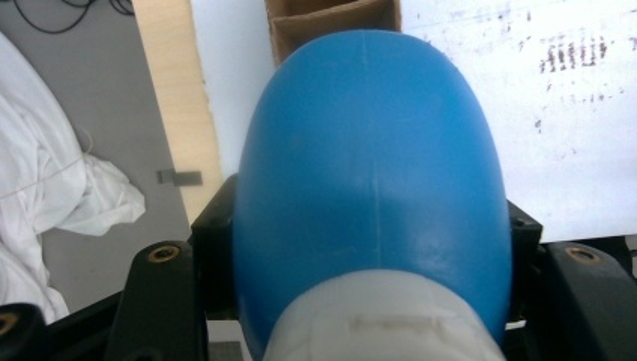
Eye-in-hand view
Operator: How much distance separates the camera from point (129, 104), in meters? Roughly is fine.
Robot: 1.09 meters
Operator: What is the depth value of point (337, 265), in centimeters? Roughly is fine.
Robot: 6 centimeters
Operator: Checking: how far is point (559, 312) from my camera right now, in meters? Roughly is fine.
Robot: 0.06 meters
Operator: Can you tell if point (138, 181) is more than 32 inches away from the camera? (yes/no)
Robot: Yes
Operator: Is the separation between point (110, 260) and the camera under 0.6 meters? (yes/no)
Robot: No
